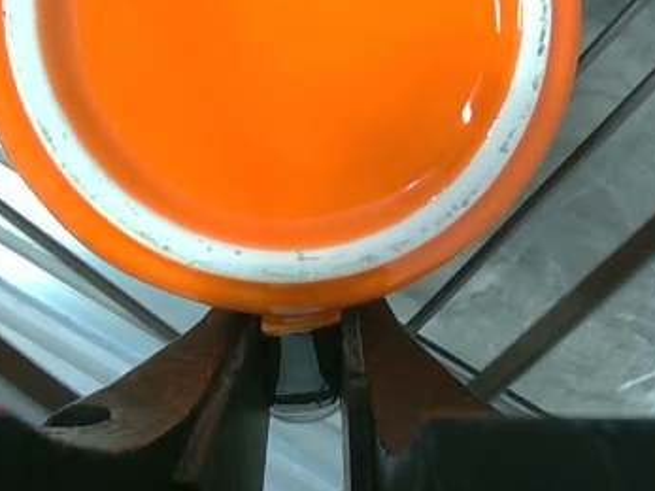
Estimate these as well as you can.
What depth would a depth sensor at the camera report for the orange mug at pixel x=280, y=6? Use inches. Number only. 3.9
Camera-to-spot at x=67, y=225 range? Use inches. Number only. 3.9
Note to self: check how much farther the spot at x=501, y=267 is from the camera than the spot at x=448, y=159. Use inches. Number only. 6.3
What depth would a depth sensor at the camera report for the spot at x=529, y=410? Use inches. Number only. 11.1
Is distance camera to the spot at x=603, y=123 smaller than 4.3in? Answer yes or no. no
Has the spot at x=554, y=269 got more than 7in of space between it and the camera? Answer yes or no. yes
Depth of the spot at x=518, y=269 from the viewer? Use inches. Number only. 10.2
